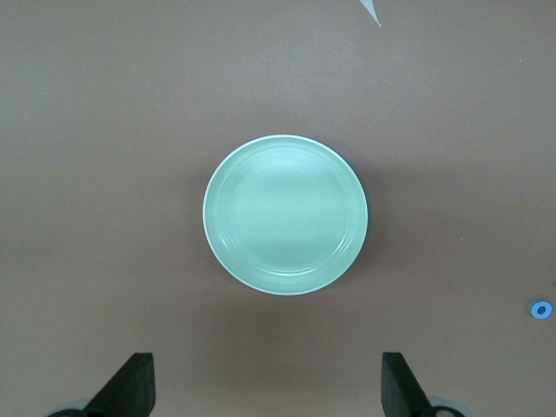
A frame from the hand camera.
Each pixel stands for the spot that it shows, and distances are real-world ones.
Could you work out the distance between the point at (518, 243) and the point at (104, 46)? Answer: 55.1cm
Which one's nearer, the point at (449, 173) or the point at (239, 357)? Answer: the point at (449, 173)
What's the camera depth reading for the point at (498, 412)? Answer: 51.8cm
